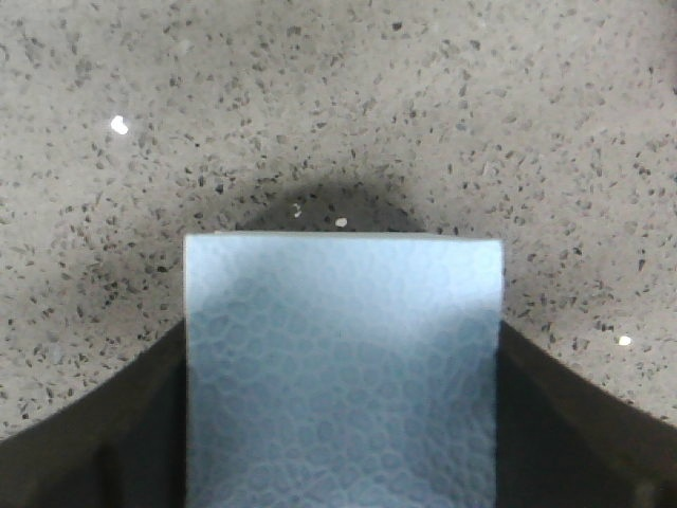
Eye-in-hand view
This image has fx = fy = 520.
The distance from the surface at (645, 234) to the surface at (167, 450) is 14.7 centimeters.
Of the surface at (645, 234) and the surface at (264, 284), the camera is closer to the surface at (264, 284).
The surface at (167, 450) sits 8.5 centimeters from the camera.
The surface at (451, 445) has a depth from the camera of 9.6 centimeters.
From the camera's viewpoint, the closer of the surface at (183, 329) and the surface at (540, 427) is the surface at (540, 427).
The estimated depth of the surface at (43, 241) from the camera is 15.1 centimeters.
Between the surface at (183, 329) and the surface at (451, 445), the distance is 5.6 centimeters.
